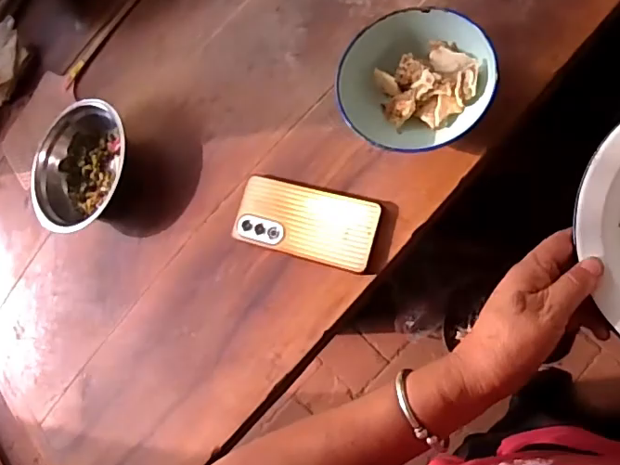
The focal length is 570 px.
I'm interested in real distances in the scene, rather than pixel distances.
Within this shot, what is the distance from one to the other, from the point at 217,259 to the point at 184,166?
0.129 meters

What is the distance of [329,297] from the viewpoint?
597 mm

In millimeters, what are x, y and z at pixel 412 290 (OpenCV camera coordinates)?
(235, 136, 1305)

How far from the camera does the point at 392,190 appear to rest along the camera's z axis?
59.7 centimetres

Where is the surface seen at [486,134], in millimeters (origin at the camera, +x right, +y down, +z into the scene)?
(183, -102, 569)

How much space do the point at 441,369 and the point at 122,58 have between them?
2.142 feet

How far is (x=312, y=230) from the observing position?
2.011 ft

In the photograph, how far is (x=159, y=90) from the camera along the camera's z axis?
73.9 cm

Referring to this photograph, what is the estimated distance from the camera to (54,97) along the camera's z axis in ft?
2.658

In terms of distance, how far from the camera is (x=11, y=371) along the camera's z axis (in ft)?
2.488

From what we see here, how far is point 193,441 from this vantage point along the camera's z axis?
633 millimetres

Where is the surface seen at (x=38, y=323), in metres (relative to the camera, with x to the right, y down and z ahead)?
(-0.395, 0.136, 0.749)

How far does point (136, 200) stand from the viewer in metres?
0.721

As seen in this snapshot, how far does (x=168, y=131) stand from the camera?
71.8 cm
